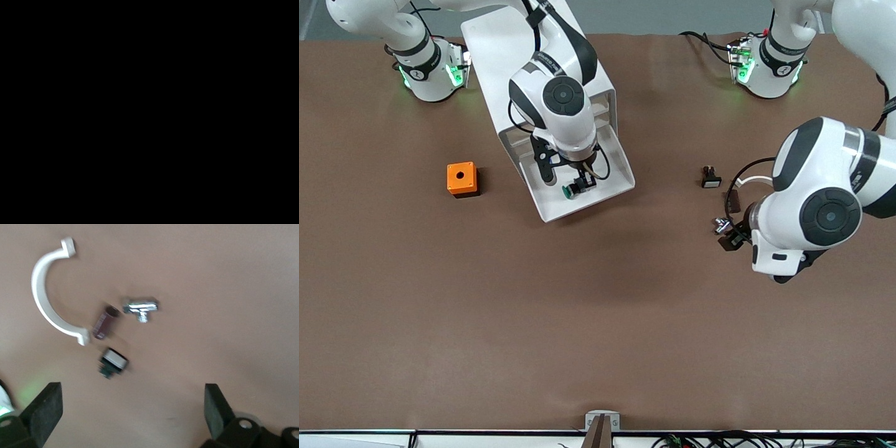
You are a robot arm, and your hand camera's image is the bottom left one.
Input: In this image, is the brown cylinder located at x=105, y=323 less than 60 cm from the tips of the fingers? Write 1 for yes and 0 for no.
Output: 1
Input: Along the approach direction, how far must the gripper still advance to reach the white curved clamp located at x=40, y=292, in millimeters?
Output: 301 mm or so.
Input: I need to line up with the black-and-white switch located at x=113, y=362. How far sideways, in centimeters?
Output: 5.7 cm left or so.
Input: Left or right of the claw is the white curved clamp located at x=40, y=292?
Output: It's left for the white curved clamp located at x=40, y=292.
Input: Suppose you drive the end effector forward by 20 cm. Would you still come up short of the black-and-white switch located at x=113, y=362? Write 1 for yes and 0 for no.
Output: 1
